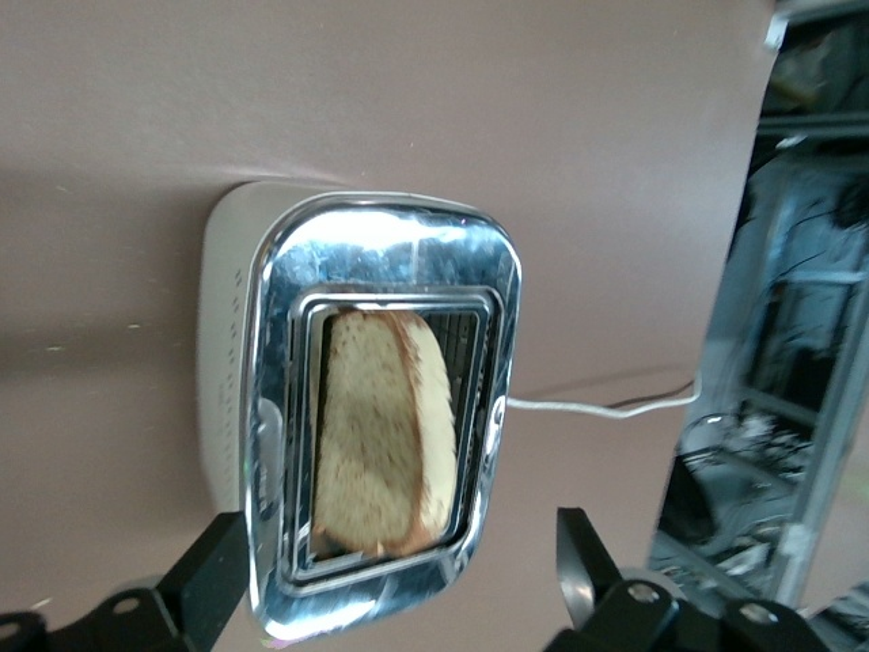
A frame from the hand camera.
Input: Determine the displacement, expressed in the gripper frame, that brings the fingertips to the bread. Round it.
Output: left by 2 centimetres / up by 0 centimetres / forward by 8 centimetres
